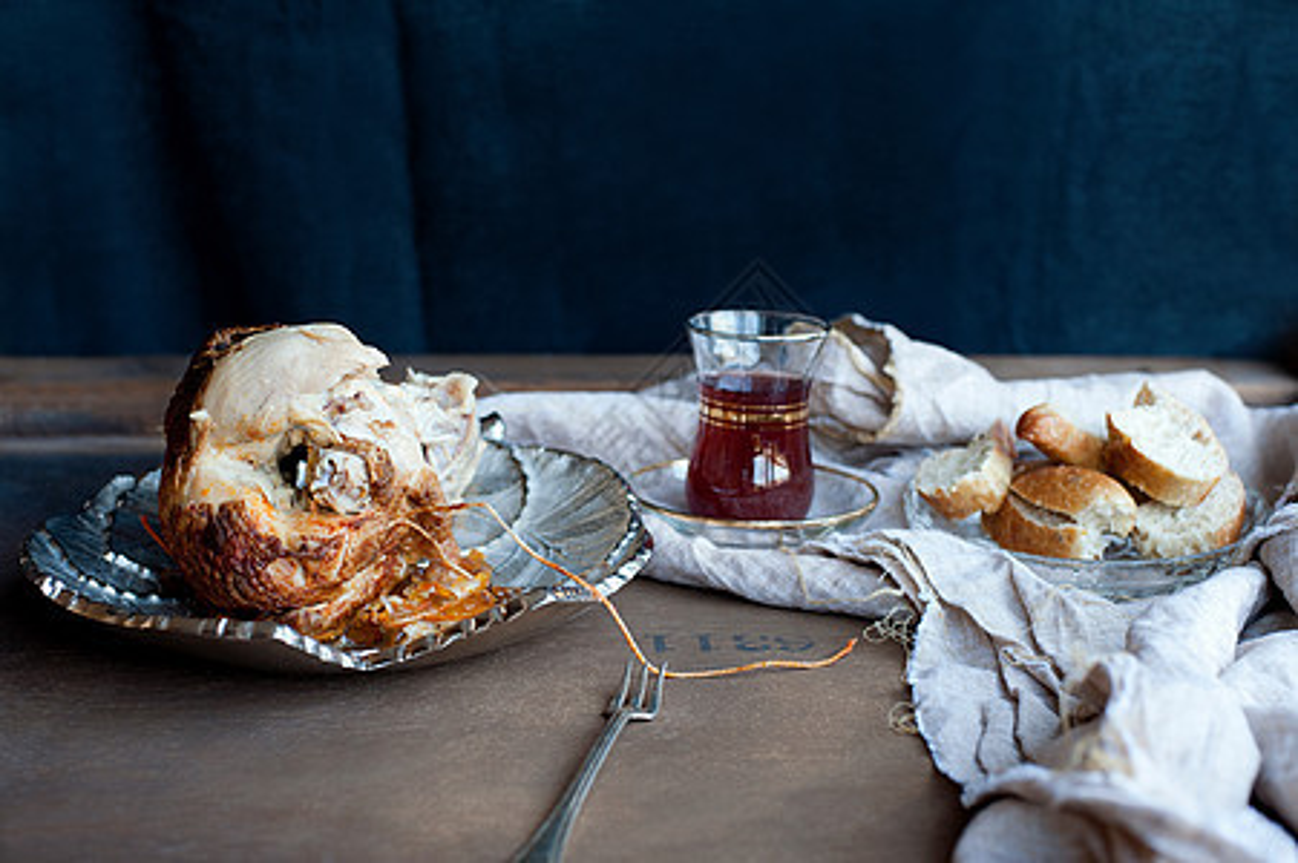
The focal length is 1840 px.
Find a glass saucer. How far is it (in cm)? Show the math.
Location: (758, 533)
Edge pixels: (640, 501), (867, 513)
Span in pixels = √((867 − 640)² + (513 − 501)²) = 227 px
True span ≈ 11.0 cm
Depth = focal length × true span / span in pixels = 1840 × 11.0 / 227 = 89.2 cm
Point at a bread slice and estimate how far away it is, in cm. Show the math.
Location: (1063, 513)
Edge pixels: (982, 522), (1135, 507)
Span in pixels = √((1135 − 982)² + (522 − 507)²) = 154 px
True span ≈ 6.7 cm
Depth = focal length × true span / span in pixels = 1840 × 6.7 / 154 = 80.1 cm
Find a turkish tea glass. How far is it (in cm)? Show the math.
Location: (752, 415)
Edge pixels: (746, 519), (758, 312)
Span in pixels = √((758 − 746)² + (519 − 312)²) = 207 px
True span ≈ 9.5 cm
Depth = focal length × true span / span in pixels = 1840 × 9.5 / 207 = 84.4 cm
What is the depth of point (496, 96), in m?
1.18
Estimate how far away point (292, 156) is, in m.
1.18
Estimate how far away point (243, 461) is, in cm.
70.8
